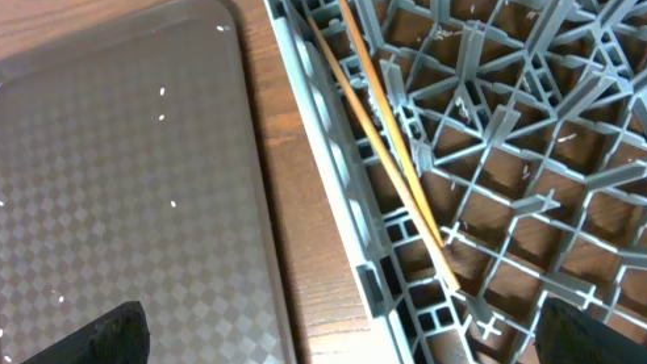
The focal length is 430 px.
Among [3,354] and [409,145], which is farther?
[3,354]

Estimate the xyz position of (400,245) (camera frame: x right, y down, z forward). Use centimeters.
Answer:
(5.8, 4.7, 31.9)

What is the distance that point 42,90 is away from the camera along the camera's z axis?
1.427 feet

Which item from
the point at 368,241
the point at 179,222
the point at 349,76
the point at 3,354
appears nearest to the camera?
the point at 368,241

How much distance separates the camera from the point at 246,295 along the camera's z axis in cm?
35.2

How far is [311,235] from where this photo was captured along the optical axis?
348 millimetres

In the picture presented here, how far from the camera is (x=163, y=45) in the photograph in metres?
0.404

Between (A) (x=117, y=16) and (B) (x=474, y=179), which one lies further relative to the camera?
(A) (x=117, y=16)

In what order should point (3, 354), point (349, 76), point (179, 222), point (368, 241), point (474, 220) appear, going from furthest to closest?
point (3, 354) > point (179, 222) > point (349, 76) > point (474, 220) > point (368, 241)

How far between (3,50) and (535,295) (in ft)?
1.818

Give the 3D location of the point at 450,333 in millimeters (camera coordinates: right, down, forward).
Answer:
(93, 110, 306)

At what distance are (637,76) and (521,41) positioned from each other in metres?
0.083

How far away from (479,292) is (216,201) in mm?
223

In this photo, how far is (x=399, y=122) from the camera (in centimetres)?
32.7

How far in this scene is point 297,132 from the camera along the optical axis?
0.362m

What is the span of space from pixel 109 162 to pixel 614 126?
1.356 ft

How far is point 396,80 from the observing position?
0.272 m

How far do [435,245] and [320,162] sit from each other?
0.347 ft

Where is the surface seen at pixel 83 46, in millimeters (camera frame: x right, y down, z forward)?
(-234, -133, 427)

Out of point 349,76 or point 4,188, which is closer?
point 349,76

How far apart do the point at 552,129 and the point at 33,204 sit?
462mm

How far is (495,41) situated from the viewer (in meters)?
0.317

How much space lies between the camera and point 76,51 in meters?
0.429
